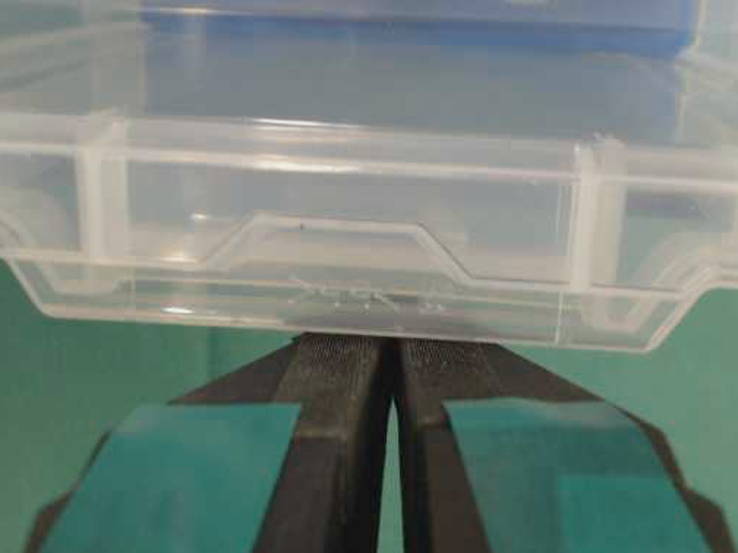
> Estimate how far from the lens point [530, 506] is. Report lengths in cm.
7.4 cm
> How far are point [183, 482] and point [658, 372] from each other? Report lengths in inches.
9.5 in
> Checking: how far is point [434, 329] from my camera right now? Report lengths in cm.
11.9 cm
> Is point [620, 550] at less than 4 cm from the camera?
No
